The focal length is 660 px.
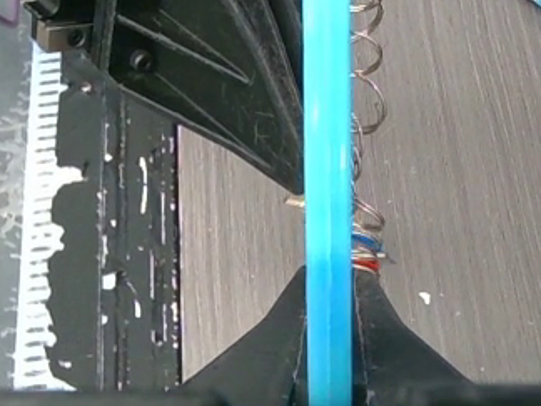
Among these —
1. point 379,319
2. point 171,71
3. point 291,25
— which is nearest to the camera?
point 379,319

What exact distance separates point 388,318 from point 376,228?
0.406m

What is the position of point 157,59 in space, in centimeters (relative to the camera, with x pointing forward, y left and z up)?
(22.1, 3.6, 4.7)

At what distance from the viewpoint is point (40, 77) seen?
612 millimetres

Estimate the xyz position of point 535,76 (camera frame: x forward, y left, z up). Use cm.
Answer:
(54.5, -22.9, 11.0)

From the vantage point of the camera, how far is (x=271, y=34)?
0.191 meters

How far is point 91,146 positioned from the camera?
58.2 centimetres

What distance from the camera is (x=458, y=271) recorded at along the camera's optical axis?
50.3 cm

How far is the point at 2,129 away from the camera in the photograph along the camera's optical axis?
600mm

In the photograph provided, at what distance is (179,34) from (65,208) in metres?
0.386

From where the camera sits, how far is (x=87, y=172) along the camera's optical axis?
0.575 meters

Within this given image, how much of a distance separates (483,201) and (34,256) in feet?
1.209

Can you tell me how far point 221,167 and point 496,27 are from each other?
0.273m

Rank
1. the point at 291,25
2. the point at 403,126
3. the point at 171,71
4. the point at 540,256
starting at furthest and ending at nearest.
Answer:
1. the point at 403,126
2. the point at 540,256
3. the point at 171,71
4. the point at 291,25

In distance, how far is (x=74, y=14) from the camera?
21.9 centimetres

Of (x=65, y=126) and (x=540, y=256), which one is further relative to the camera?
(x=65, y=126)

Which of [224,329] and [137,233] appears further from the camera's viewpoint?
[137,233]

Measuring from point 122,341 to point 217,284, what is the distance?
0.085 m

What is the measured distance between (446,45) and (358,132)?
0.120 metres

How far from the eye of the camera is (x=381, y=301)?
0.118 meters

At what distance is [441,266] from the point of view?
506mm

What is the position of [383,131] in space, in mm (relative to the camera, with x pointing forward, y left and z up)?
(551, -96, 61)
